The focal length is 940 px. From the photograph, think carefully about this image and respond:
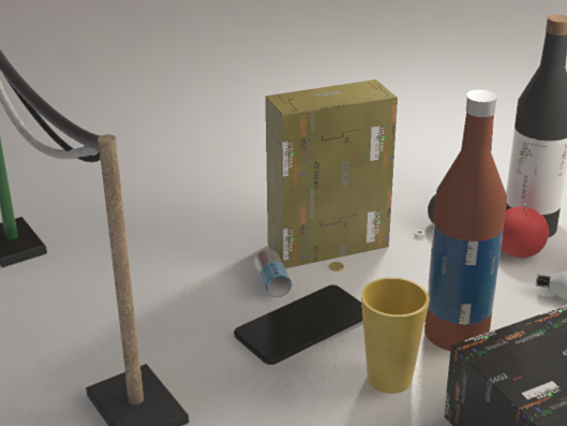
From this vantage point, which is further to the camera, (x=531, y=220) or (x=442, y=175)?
(x=442, y=175)

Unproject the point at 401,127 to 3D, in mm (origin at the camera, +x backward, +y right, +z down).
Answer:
(-1590, 201, -146)

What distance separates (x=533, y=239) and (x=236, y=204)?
427 mm

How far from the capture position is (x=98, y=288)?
1.186m

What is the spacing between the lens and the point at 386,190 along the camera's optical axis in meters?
1.215

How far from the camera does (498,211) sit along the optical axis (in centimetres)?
98.6

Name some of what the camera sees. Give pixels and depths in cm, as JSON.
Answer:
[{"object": "battery", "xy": [272, 274], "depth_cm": 115.3}, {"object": "bulb", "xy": [563, 283], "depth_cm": 113.7}, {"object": "cup", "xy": [392, 332], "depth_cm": 95.8}, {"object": "phone", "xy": [300, 324], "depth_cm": 110.4}]

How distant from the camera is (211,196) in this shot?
1386 mm

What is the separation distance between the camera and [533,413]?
844mm

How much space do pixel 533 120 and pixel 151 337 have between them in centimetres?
55.2

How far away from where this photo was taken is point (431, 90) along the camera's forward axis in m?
1.726

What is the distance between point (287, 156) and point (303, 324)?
0.204 m

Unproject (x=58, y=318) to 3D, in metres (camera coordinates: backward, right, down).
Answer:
(-1.132, -0.271, 0.126)

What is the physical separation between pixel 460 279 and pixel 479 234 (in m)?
0.060

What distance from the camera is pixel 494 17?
2.081 m

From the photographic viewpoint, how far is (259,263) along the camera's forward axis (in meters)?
1.185
